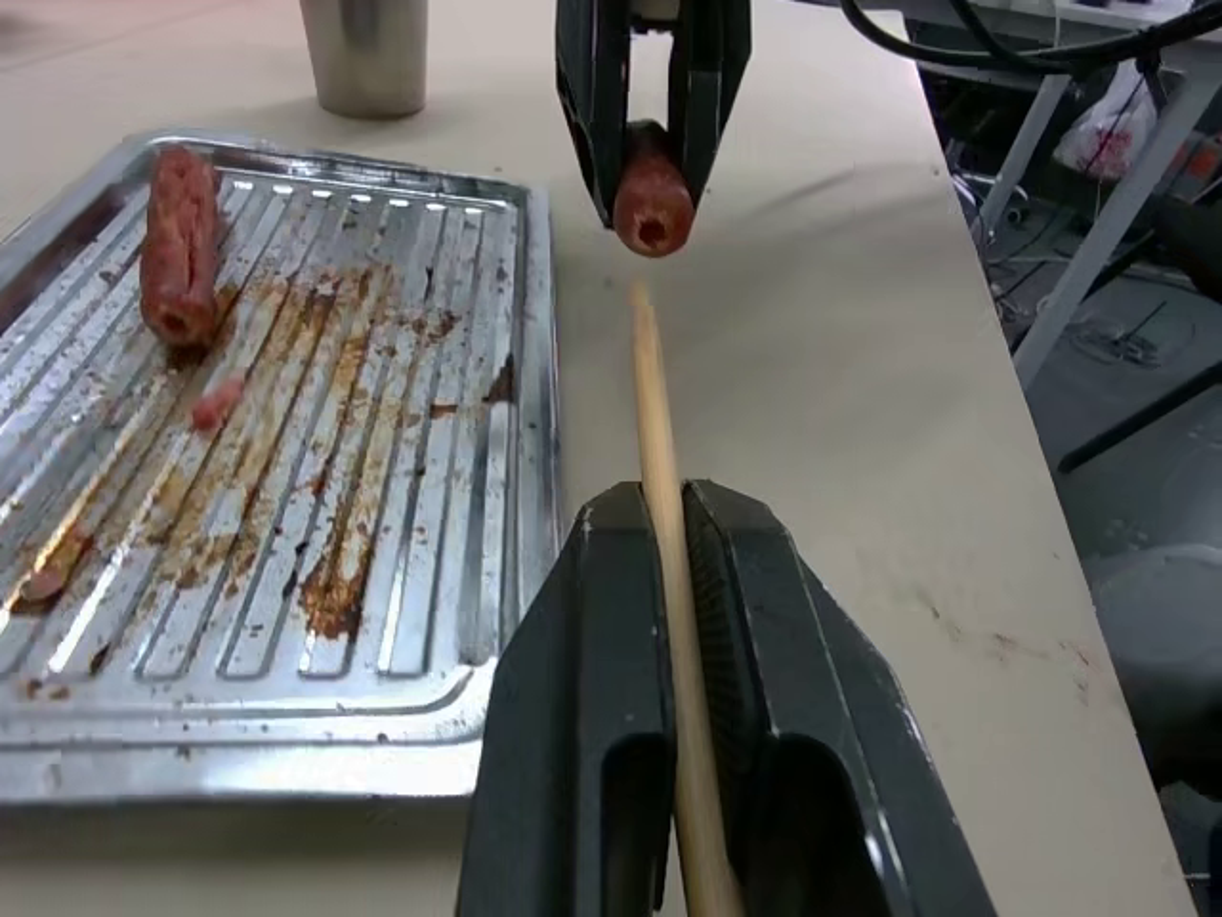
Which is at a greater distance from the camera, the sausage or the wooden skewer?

The sausage is more distant.

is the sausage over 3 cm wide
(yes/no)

No.

